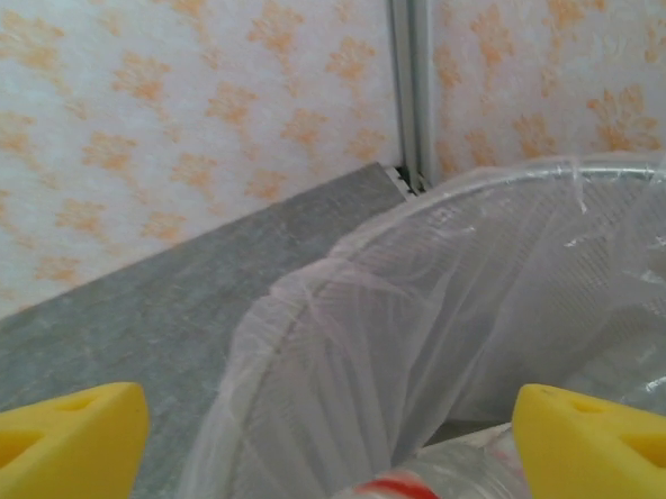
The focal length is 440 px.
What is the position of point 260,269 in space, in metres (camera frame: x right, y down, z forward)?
(-0.089, 0.024, 0.540)

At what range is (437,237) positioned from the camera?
0.20m

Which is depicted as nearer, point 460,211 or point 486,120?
point 460,211

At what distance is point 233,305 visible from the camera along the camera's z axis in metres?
0.52

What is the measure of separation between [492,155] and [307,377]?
350 mm

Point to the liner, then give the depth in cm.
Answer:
(336, 311), 18.5 cm

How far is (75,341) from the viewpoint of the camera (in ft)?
1.72

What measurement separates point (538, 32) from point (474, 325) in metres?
0.21

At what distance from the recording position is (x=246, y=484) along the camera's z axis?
141 millimetres

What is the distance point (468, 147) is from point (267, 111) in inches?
9.11

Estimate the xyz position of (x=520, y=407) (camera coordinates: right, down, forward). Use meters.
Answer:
(0.039, 0.033, 0.093)

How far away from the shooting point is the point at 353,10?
0.45 metres

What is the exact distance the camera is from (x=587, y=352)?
273mm

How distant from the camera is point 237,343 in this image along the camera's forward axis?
0.16 metres

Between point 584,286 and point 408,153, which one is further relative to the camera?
point 408,153

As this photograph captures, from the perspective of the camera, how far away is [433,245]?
20.0 cm

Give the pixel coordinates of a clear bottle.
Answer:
[415, 489]

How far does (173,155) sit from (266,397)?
41.3 cm

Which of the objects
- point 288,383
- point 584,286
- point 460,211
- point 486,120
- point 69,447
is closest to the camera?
point 69,447
